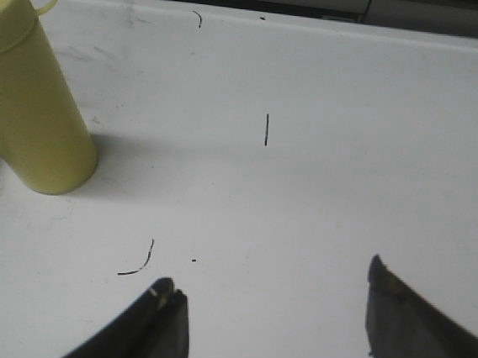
how far is the hand from the bottle at the finger tips -> 0.244 metres
